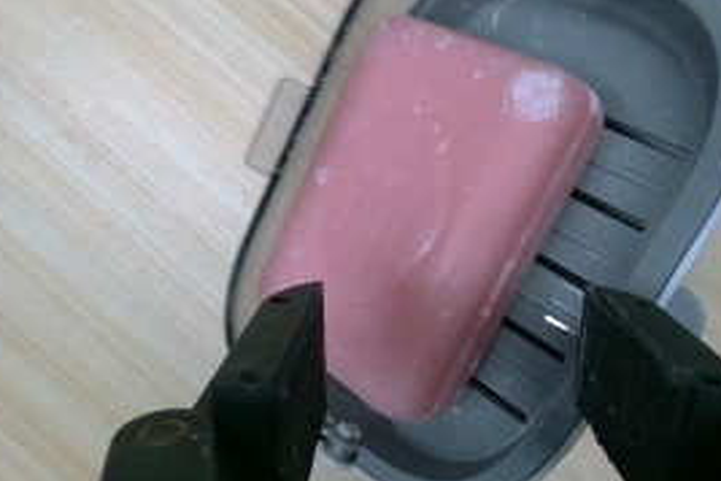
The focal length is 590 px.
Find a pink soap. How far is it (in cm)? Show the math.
Position in the image: (430, 206)
Edge pixels: (338, 380), (503, 49)
Size in pixels = sqrt((503 - 338)**2 + (380 - 49)**2) = 370 px
Physical size ~ 8.6 cm
Depth = focal length * physical size / size in pixels = 590 * 8.6 / 370 = 13.7 cm
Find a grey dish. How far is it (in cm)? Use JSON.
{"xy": [695, 174], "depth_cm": 12.8}
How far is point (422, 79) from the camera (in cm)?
13.1
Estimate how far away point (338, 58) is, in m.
0.171
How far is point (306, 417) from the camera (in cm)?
8.5
